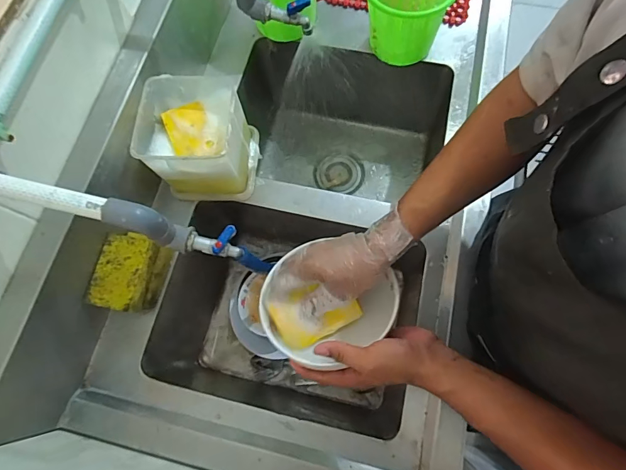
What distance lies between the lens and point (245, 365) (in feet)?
2.890

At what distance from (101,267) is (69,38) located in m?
0.320

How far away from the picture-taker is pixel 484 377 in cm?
40.7

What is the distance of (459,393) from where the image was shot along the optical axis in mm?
404

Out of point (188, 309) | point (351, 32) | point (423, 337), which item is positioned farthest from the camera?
point (188, 309)

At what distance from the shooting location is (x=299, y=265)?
0.472 meters

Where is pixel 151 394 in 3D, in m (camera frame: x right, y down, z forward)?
(-0.240, 0.237, 0.628)

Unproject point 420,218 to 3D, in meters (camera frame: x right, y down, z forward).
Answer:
(0.122, -0.019, 0.443)

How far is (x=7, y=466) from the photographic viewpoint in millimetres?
461

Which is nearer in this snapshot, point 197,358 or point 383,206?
point 383,206

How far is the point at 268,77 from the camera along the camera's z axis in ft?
2.803

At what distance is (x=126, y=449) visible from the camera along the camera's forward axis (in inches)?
22.99

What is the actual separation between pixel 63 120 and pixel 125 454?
455 millimetres

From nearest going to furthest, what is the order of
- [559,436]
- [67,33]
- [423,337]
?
[559,436]
[423,337]
[67,33]

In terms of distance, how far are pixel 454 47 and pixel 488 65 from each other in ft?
0.265

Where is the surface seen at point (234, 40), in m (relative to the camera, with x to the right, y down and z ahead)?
(-0.162, -0.403, 0.808)

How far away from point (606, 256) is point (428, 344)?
23.6 centimetres

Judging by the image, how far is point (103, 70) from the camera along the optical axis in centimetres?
58.5

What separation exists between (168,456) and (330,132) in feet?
2.506

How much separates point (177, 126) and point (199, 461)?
488 mm

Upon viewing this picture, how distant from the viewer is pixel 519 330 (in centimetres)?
34.5

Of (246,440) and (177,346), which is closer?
(246,440)
